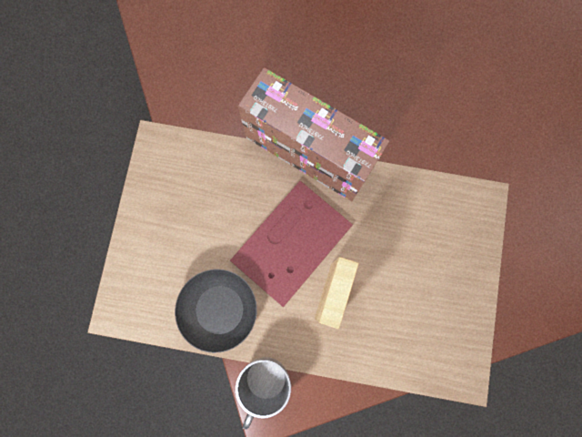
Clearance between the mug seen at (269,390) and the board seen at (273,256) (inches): 3
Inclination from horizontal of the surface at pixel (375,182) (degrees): 0
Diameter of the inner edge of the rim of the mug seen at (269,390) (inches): 3
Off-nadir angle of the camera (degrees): 10
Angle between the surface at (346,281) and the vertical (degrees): 90
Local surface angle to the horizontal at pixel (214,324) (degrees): 0
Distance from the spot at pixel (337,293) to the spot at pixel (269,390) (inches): 9
